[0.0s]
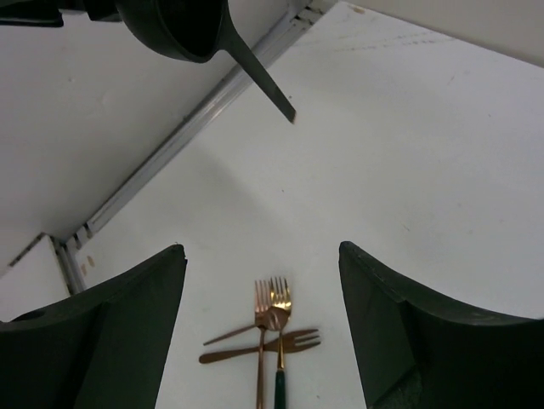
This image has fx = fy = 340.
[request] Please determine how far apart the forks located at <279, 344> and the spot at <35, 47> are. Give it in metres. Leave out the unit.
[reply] 0.556
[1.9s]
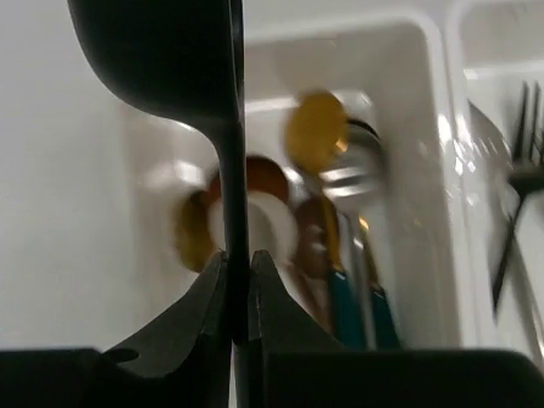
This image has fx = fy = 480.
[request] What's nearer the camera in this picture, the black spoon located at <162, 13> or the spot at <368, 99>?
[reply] black spoon located at <162, 13>
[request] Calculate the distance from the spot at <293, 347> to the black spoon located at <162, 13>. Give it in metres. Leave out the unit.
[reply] 0.067
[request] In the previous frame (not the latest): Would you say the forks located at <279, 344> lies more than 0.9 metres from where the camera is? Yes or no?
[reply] No
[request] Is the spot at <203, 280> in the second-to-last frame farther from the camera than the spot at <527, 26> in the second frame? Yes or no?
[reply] Yes
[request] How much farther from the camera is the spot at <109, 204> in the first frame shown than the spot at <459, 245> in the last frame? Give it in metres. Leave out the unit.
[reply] 0.466
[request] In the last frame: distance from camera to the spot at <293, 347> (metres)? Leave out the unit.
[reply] 0.076
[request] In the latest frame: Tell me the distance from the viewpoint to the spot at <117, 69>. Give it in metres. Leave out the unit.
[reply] 0.100
